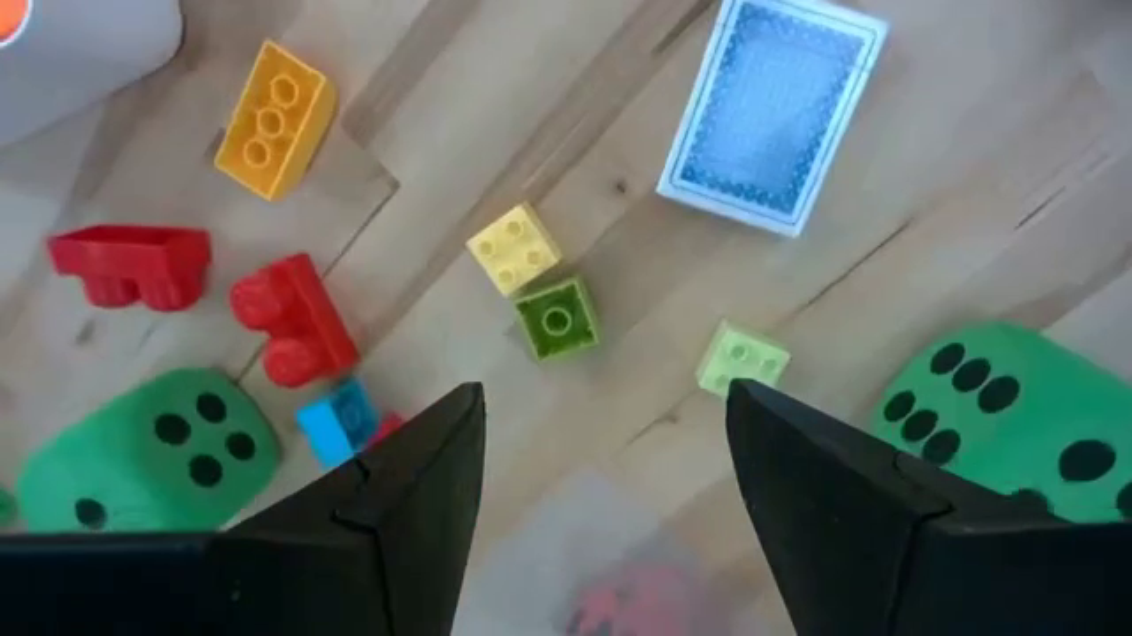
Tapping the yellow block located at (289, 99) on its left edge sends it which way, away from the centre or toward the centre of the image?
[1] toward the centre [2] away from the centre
1
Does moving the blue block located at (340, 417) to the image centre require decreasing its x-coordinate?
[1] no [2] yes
1
